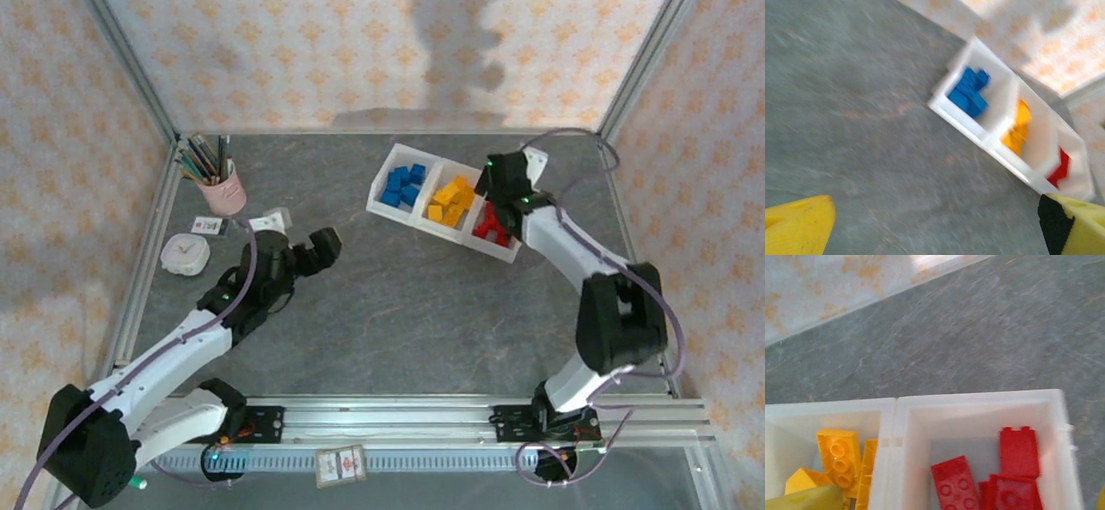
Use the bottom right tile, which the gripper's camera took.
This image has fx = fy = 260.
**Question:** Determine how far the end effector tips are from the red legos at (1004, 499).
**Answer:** Approximately 107 mm

